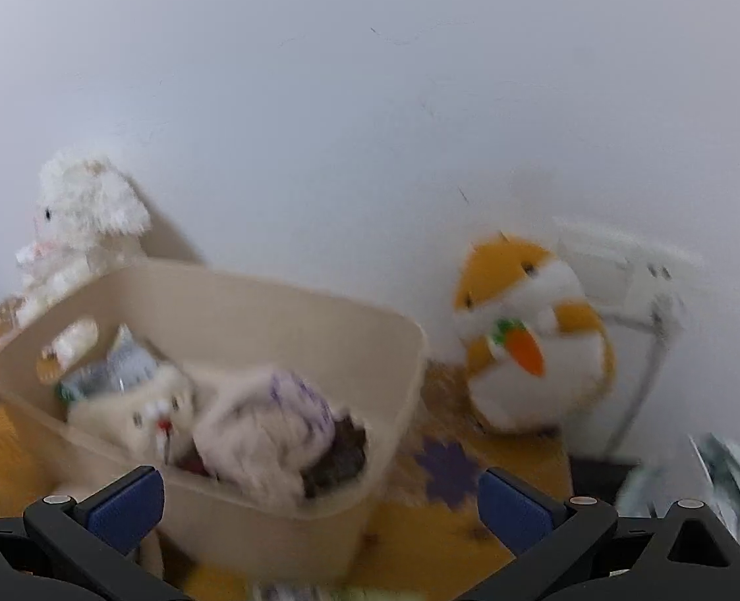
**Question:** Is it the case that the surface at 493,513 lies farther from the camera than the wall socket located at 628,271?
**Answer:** no

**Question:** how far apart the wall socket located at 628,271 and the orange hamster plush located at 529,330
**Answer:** 14.4 cm

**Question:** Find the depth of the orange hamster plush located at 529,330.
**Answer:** 39.1 cm

